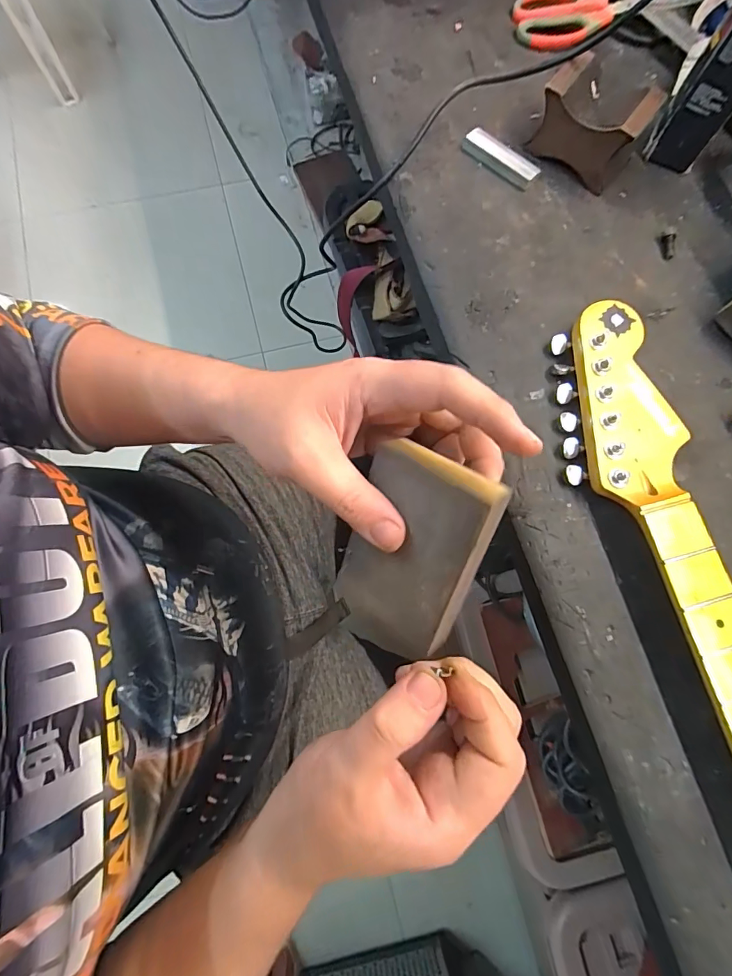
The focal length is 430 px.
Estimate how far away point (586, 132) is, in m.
0.380
